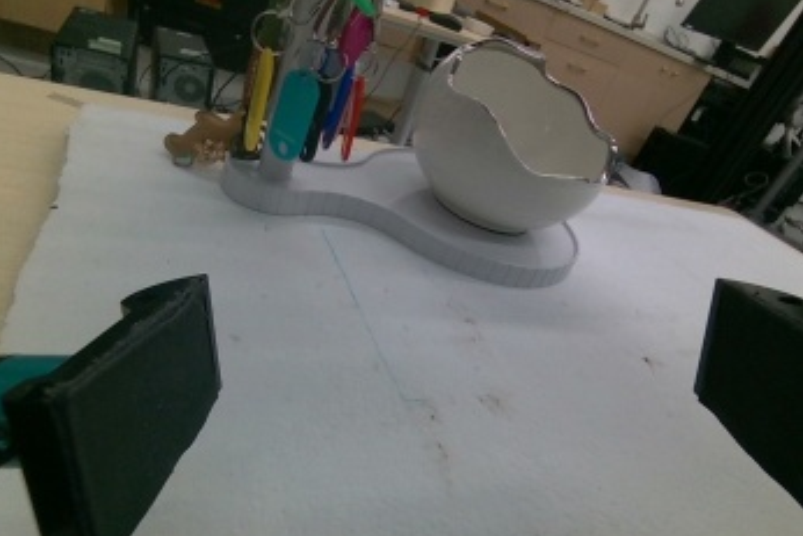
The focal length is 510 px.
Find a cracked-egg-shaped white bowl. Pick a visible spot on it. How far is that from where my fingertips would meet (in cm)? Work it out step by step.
Where the fingertips would meet: at (449, 302), depth ≈ 11.4 cm
Cracked-egg-shaped white bowl: at (514, 182), depth ≈ 29.3 cm
Forward = object depth - fingertip depth = 29.3 - 11.4 = 17.9 cm
Right of the fingertips ≈ 5.3 cm
Down from the fingertips ≈ -5.8 cm
Total distance = √(forward² + right² + down²) = √(17.9² + 5.3² + (-5.8)²) = 19.5 cm
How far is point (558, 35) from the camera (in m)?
2.589
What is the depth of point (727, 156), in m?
1.350
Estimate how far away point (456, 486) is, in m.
0.180
